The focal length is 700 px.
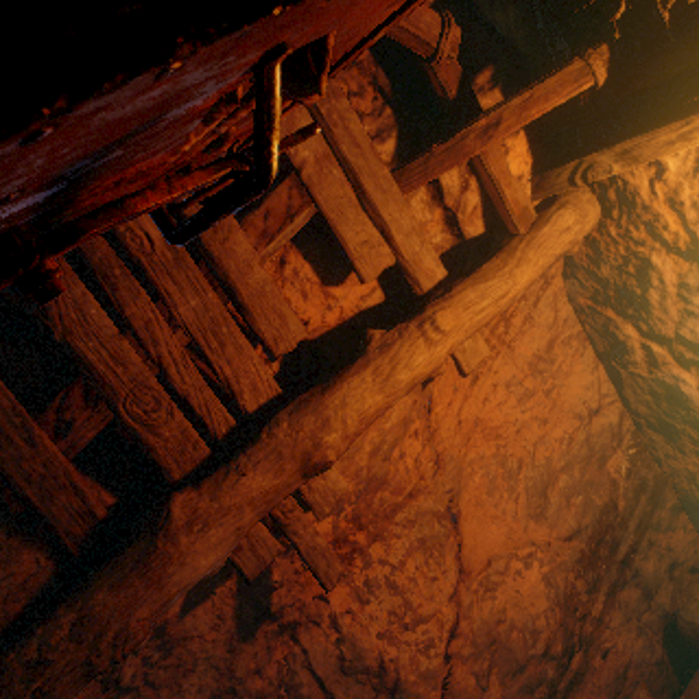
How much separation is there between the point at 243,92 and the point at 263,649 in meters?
3.80

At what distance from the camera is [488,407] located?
5077 mm

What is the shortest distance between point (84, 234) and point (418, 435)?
3.74 meters

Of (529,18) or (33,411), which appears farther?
(529,18)

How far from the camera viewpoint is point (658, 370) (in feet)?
16.6

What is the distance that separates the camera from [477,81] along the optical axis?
450cm

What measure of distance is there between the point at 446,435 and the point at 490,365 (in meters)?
0.65

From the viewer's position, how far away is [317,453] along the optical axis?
347cm

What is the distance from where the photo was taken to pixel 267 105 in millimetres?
892

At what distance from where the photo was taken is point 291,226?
389 centimetres

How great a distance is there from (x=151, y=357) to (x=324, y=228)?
1.30 meters

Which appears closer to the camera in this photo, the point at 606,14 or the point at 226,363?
the point at 226,363

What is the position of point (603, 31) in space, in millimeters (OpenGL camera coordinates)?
(1429, 1761, -3921)

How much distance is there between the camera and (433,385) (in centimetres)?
470

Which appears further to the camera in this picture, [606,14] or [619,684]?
[619,684]

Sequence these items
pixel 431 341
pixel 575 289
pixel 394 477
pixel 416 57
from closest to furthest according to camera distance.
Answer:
1. pixel 431 341
2. pixel 416 57
3. pixel 394 477
4. pixel 575 289

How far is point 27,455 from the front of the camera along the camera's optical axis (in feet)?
10.2

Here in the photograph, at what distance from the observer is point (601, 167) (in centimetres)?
392

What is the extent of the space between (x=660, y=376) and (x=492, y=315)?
5.86 ft

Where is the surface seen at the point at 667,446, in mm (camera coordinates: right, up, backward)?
(2591, -796, -5488)

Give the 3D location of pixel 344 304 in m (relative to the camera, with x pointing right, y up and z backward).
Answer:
(-0.02, 0.26, -4.21)

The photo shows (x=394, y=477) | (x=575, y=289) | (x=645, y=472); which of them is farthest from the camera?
(x=645, y=472)

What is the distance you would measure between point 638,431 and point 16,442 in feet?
15.1
